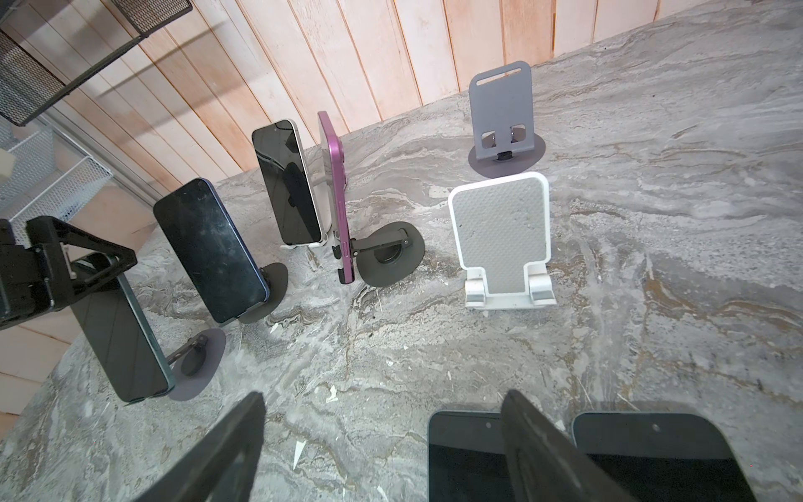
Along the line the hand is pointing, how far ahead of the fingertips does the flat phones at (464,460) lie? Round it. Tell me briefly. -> About 4 centimetres, forward only.
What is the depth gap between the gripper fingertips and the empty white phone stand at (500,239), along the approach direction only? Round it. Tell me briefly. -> The empty white phone stand at (500,239) is 13 centimetres ahead.
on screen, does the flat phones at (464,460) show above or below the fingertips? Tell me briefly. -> The flat phones at (464,460) appears below the fingertips in the picture.
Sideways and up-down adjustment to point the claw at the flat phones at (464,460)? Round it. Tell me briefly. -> Jog 6 centimetres to the right and 12 centimetres down.
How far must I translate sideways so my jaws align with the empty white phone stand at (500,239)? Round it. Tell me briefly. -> Close to 9 centimetres to the right.
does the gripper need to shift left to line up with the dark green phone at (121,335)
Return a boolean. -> True
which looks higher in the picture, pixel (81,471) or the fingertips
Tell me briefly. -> In the picture, the fingertips appear higher than pixel (81,471).
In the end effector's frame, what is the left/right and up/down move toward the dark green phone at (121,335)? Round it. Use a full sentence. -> It's 26 centimetres to the left and 11 centimetres down in the gripper's frame.
